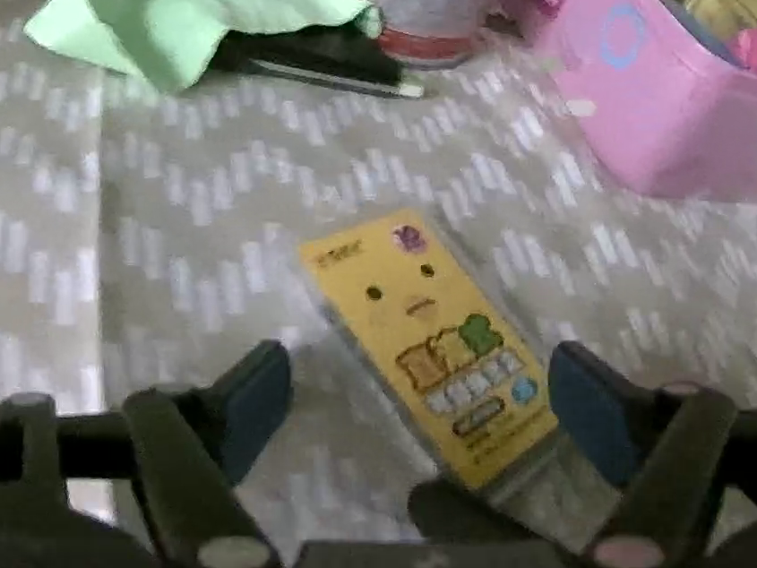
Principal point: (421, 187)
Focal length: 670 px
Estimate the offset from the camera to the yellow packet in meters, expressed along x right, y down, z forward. -0.001, 0.039, 0.173
